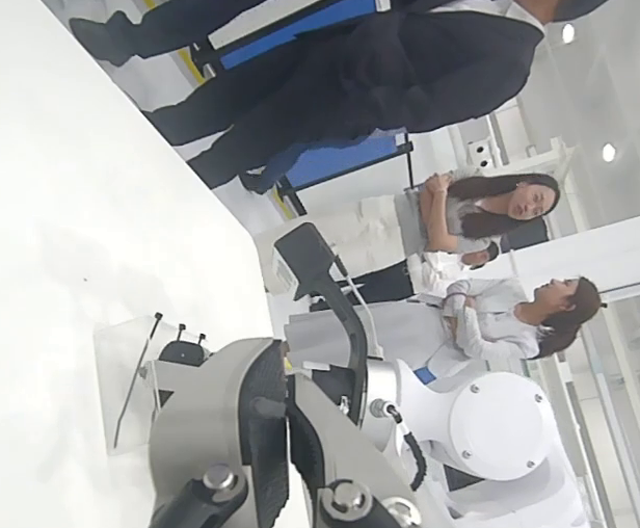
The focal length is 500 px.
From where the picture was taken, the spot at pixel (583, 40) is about 4.17 meters away.
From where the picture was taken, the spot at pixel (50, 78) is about 0.37 meters away.
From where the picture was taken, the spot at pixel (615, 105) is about 3.90 meters away.
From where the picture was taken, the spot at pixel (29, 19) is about 0.37 meters away.
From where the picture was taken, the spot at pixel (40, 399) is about 0.27 meters away.
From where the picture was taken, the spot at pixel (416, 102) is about 1.23 meters away.
